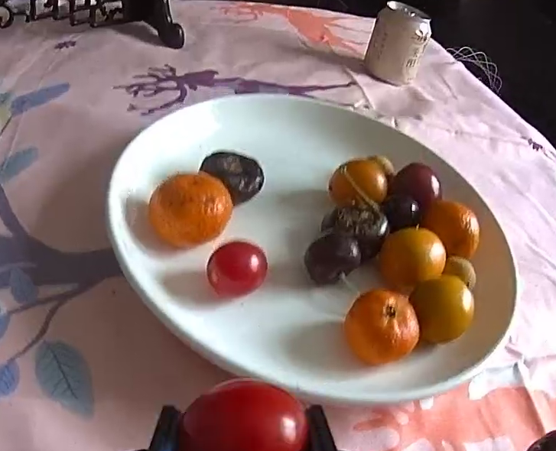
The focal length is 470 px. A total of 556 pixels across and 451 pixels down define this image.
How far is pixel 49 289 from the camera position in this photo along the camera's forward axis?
231 millimetres

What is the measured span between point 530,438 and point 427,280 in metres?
0.11

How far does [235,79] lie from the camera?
0.45 m

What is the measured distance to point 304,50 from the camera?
544 millimetres

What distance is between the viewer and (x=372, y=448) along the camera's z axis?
0.20 metres

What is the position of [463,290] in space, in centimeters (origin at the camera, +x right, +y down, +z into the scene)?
(10.0, 3.2, 23.7)

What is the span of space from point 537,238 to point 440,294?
18.6 centimetres

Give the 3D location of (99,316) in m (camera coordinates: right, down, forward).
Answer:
(-0.091, 0.045, 0.226)

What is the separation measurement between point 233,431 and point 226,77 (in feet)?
1.33

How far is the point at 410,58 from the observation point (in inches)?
19.86

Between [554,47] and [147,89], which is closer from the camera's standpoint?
[147,89]

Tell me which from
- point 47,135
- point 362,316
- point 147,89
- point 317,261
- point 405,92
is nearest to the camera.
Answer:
point 362,316

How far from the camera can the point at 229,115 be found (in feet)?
1.12

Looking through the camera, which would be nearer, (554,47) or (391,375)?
(391,375)

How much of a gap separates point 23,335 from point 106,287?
0.05 metres

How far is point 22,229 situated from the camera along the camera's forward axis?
0.26 meters

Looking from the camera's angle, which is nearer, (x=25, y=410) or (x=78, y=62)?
(x=25, y=410)

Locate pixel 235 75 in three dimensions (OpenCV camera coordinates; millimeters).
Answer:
(-40, -152, 455)

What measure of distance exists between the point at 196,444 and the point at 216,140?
26.1 centimetres

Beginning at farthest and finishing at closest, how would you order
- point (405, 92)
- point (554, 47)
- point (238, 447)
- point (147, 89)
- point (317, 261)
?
point (554, 47)
point (405, 92)
point (147, 89)
point (317, 261)
point (238, 447)

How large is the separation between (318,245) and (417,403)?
0.328 ft

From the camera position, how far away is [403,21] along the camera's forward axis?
18.99 inches

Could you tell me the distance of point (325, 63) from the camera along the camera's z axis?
0.53m
